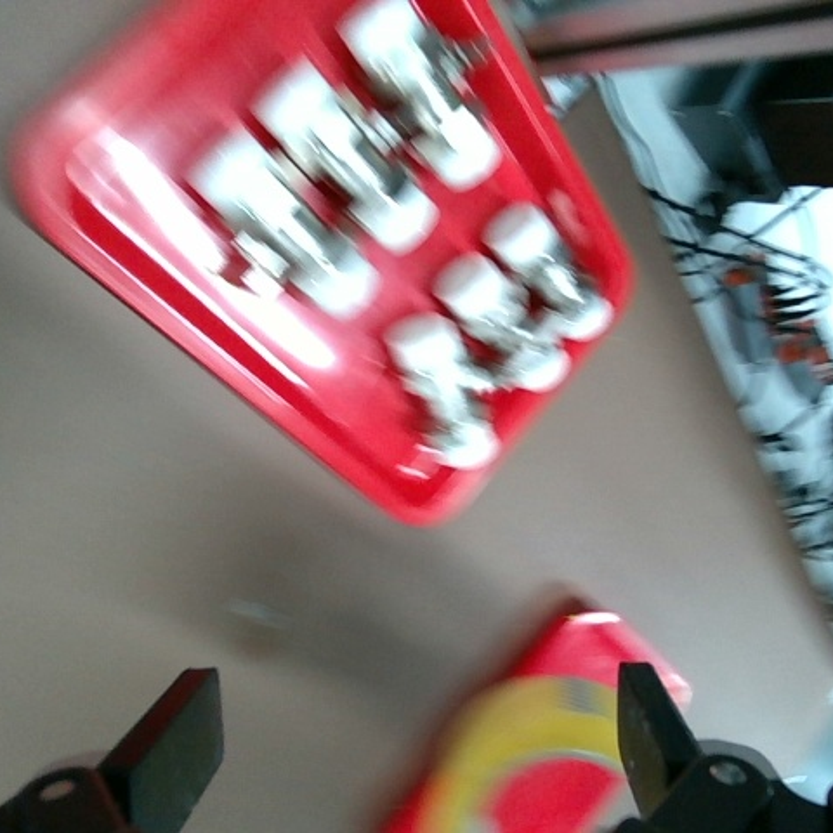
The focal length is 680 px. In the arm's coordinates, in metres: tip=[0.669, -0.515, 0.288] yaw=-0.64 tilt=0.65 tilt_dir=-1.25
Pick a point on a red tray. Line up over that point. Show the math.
Red tray: at (103, 160)
Where the gripper would land: (177, 355)
Offset right in the picture ≈ -0.016 m
Offset up in the picture ≈ 0.107 m
Picture right, in the arm's axes = (cos(yaw), sin(yaw)) = (cos(-0.64), sin(-0.64)) = (0.802, -0.597)
Picture up, in the arm's axes = (-sin(yaw), cos(yaw)) = (0.597, 0.802)
Move = offset right · picture right + offset up · picture up = -0.016 · (0.802, -0.597) + 0.107 · (0.597, 0.802) = (0.051, 0.095) m
New position = tip + move = (0.669, -0.515) + (0.051, 0.095) = (0.720, -0.420) m
Distance to move = √(0.051² + 0.095²) = 0.108 m
Lined up before the move (within 0.02 m)? 0.108 ≥ 0.02, so no
